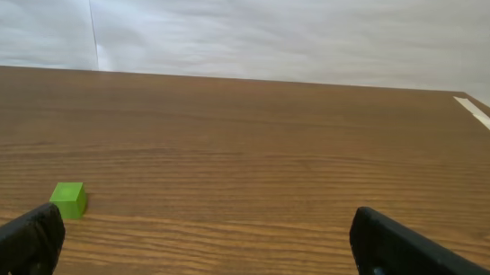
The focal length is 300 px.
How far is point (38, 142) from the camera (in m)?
0.412
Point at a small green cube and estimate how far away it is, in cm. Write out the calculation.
Position in the image: (67, 197)
Edges: (67, 182), (67, 217)
Size in the image = 217 - 182 = 35 px
Physical size: about 3.5 cm
Distance from the camera = focal length * physical size / size in the image = 300 * 3.5 / 35 = 30.0 cm
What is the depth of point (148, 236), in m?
0.290
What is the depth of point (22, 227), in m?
0.080
